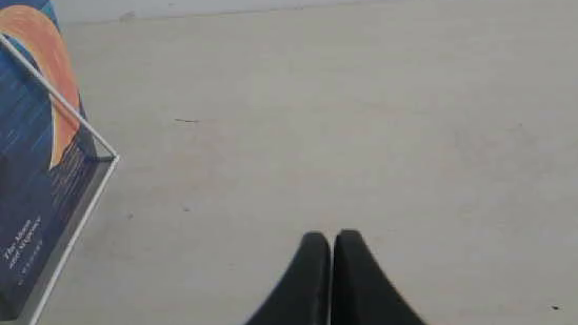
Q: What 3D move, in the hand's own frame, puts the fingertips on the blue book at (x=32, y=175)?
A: 186 millimetres to the left, then 68 millimetres down, then 197 millimetres forward
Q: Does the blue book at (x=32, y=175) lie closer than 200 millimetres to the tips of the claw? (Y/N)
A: N
